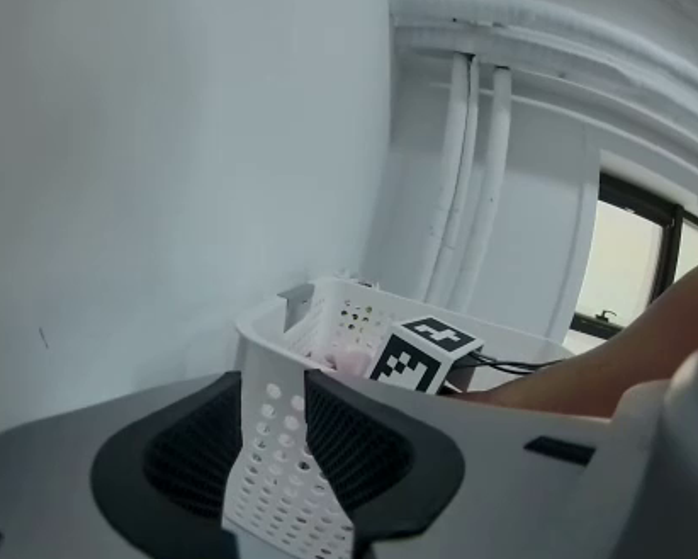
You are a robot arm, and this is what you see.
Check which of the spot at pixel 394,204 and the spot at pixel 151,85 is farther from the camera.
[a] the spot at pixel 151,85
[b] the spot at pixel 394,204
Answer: [b]
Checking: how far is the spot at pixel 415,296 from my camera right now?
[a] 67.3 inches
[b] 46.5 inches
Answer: [b]
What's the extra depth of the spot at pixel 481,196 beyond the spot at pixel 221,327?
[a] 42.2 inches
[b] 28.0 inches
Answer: [b]
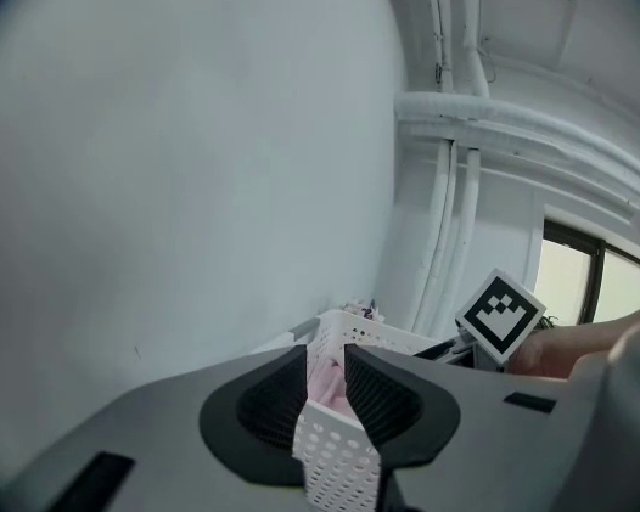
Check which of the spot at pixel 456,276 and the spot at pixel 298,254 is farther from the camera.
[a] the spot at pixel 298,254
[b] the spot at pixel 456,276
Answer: [b]
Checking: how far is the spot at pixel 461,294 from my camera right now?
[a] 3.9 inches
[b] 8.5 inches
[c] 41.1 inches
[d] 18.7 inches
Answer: [c]
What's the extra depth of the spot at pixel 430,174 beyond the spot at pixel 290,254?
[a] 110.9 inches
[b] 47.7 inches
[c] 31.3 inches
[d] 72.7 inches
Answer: [c]
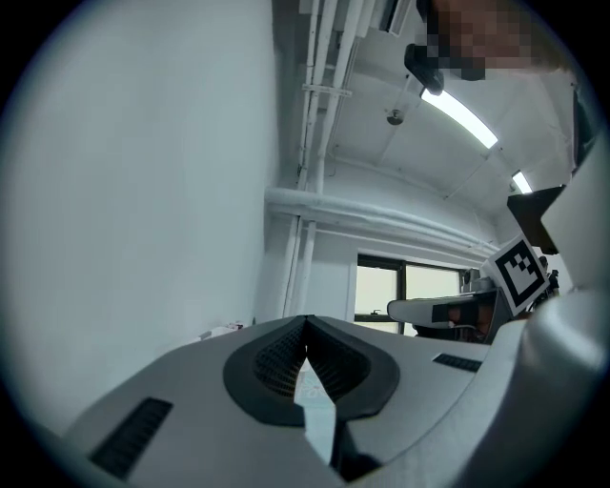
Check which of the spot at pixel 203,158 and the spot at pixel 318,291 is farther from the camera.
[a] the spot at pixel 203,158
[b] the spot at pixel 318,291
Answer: [b]
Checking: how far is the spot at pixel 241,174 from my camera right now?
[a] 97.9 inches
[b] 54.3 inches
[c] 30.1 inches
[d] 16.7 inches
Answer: [c]
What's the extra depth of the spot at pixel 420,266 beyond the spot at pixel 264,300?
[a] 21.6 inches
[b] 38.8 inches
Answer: [a]
